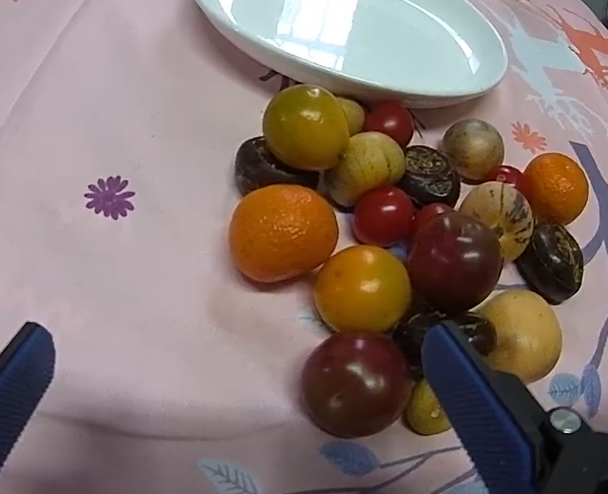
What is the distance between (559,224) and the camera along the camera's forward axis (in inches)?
9.38

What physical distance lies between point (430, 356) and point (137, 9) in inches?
12.49

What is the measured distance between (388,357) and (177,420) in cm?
8.0

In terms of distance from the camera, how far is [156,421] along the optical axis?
15.3 cm

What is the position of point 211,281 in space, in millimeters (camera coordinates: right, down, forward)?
(-40, 15, 193)

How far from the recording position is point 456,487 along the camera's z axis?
0.161m

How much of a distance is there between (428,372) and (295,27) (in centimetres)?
28.0

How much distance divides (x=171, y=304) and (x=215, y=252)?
0.033 meters

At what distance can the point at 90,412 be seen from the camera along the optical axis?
0.147 m

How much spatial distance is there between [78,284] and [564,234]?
9.96 inches

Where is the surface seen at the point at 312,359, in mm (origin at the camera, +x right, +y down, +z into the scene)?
(4, 40, 158)

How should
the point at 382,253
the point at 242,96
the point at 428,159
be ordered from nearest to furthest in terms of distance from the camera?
the point at 382,253 < the point at 428,159 < the point at 242,96

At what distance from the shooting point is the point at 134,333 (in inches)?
6.69

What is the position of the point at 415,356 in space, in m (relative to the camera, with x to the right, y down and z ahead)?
(0.044, 0.042, 0.168)

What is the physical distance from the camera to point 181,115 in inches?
9.55

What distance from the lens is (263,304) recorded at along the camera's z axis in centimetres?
19.2

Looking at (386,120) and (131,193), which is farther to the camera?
(386,120)

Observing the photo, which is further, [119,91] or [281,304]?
[119,91]

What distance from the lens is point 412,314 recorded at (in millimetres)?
179

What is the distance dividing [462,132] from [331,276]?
5.36 inches

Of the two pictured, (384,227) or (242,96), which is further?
(242,96)

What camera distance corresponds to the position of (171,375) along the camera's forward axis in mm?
165

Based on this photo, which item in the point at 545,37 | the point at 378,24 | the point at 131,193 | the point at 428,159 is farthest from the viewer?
the point at 545,37
